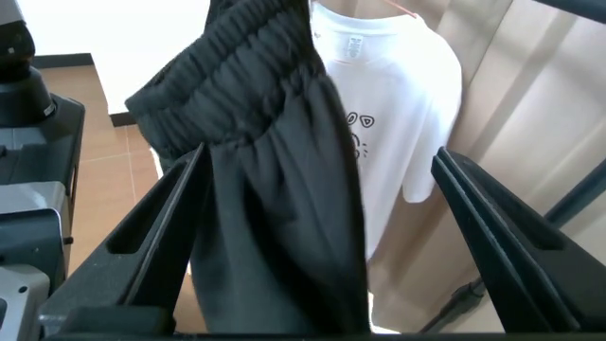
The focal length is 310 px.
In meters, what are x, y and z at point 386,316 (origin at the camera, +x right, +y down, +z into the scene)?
(0.343, 0.592, 1.218)

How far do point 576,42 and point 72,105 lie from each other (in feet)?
2.735

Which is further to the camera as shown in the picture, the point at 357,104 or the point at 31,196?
the point at 357,104

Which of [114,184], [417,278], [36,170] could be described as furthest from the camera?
[114,184]

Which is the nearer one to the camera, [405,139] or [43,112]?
[43,112]

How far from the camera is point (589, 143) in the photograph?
19.17 inches

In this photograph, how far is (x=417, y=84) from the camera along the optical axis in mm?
624

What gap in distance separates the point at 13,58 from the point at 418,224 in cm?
92.8

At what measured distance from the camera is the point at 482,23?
560mm

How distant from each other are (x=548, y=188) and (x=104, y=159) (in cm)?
181.4

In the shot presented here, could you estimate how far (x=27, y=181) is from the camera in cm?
41.2

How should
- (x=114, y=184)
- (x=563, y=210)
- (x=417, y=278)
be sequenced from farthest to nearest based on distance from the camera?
1. (x=114, y=184)
2. (x=417, y=278)
3. (x=563, y=210)

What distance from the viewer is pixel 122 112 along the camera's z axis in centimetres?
176.2

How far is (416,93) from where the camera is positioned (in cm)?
63.3

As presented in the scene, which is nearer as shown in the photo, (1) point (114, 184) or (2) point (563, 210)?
(2) point (563, 210)

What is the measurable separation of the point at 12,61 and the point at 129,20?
1.384 metres

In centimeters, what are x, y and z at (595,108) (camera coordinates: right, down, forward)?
(46.2, -9.8, 47.0)

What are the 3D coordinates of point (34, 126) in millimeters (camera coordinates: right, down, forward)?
(-412, -68, 458)

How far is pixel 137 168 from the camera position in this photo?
157.5 cm

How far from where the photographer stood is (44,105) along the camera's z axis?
1.532ft

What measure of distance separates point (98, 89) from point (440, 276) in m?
2.217

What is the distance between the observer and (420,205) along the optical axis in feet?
2.780

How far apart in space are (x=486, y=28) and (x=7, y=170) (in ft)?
2.672
